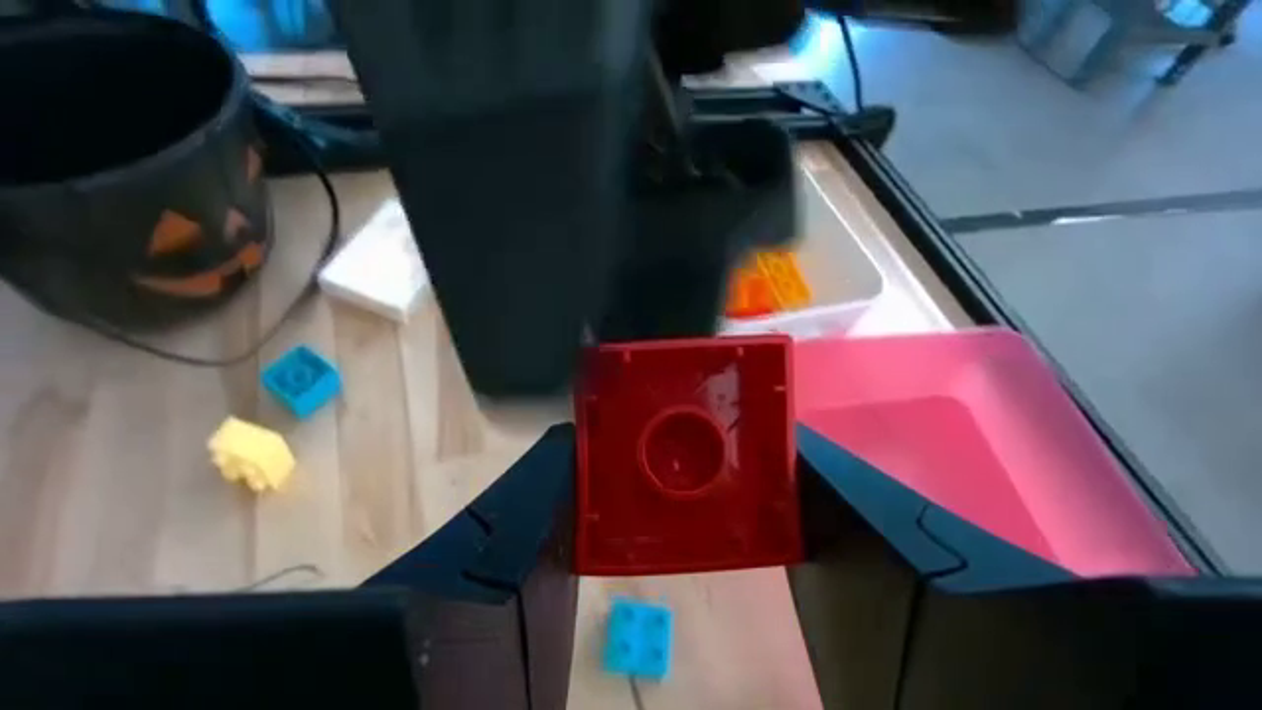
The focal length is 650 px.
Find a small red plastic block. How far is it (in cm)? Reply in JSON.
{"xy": [687, 480], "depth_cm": 8.9}
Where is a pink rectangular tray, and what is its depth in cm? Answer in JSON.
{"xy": [979, 434], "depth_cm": 45.9}
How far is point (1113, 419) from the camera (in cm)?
167.2
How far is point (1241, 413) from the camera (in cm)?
174.9
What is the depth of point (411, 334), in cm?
44.0
